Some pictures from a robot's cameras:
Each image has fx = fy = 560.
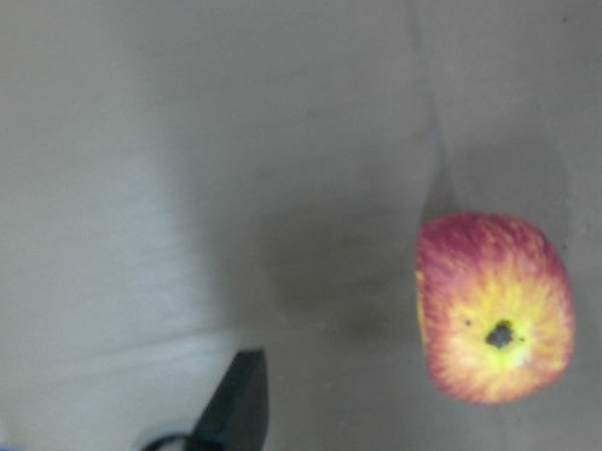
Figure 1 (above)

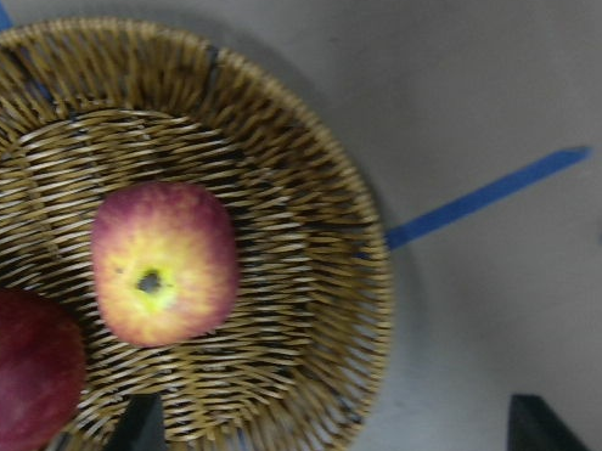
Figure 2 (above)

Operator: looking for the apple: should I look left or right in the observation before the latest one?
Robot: right
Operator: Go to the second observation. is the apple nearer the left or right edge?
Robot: left
